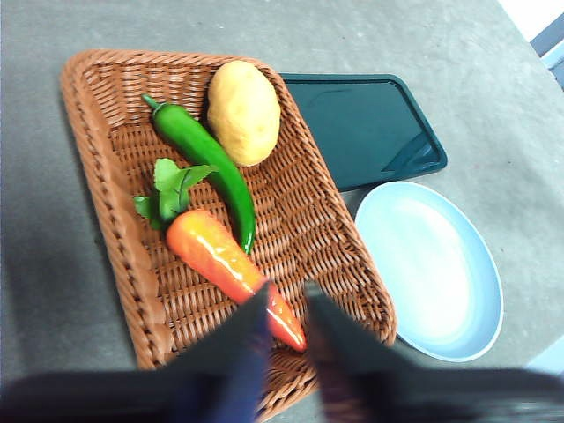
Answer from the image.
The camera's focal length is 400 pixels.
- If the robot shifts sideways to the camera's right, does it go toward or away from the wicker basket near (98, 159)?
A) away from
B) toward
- A)
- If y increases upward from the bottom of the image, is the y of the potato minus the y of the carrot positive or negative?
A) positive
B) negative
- A)
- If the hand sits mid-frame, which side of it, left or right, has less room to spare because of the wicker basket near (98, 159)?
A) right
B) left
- B)
